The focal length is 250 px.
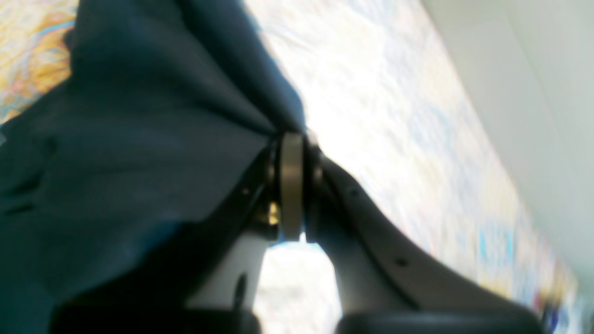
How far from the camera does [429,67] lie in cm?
43.9

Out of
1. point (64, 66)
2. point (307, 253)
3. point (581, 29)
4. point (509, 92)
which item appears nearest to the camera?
point (64, 66)

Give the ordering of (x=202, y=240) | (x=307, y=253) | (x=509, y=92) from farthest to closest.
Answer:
1. (x=509, y=92)
2. (x=307, y=253)
3. (x=202, y=240)

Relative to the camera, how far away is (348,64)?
36.3 cm

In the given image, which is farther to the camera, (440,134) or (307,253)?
(440,134)

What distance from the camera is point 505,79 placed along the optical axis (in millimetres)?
449

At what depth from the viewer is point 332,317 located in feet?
0.94

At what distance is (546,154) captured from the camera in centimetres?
45.3

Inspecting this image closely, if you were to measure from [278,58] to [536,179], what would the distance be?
20.54 inches

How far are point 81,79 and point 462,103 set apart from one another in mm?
545

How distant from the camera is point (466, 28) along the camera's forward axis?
1.498 ft

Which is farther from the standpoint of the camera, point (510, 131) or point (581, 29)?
point (510, 131)

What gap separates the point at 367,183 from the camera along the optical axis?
13.26 inches

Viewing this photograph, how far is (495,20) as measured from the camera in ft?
1.40

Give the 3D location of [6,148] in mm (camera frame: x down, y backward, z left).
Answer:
(-15, -182, 212)

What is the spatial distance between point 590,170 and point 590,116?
9.7 cm

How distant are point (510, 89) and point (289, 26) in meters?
0.41

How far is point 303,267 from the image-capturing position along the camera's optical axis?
0.28 m

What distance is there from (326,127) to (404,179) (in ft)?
0.47

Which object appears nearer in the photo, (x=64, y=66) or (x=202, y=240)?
(x=202, y=240)

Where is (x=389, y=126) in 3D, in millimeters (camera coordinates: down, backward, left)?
(-61, -373, -137)

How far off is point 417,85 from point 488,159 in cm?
19.7

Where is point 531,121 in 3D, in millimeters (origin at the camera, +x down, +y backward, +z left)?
(-83, -449, -418)
